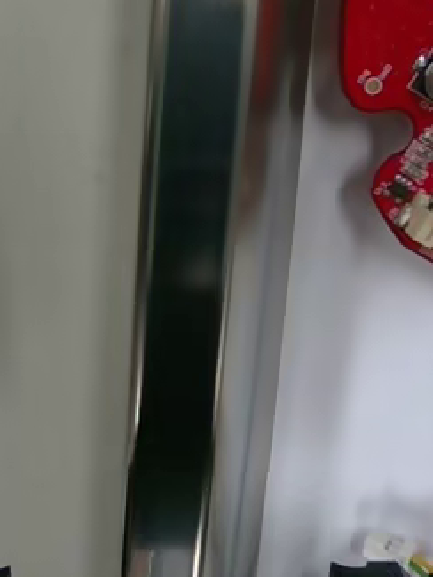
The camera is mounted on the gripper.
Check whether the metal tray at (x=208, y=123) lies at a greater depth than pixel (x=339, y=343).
No.
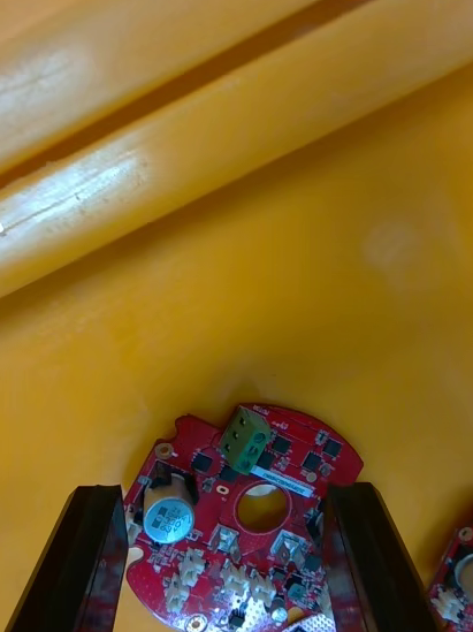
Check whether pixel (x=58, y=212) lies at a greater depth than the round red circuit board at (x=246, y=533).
No.
